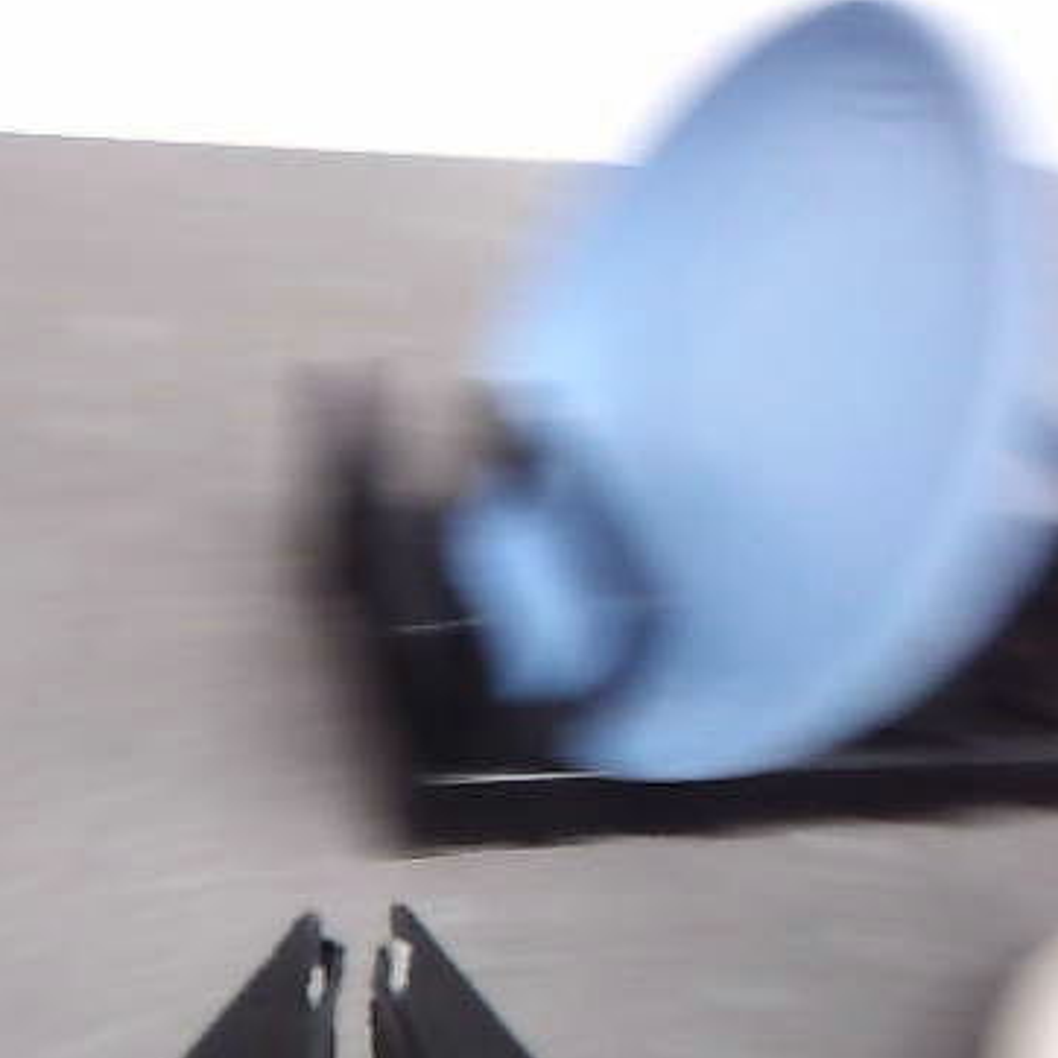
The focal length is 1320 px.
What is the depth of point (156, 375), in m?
0.51
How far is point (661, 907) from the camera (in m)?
0.34
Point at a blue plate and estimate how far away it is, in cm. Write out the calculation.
Pixel: (770, 358)
Edge pixels: (494, 640), (1037, 214)
Apparent size = √((1037 − 494)² + (640 − 214)²) = 690 px
Real size ≈ 17.2 cm
Distance = focal length × real size ÷ apparent size = 1320 × 17.2 ÷ 690 = 32.9 cm
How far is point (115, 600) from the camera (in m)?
0.41
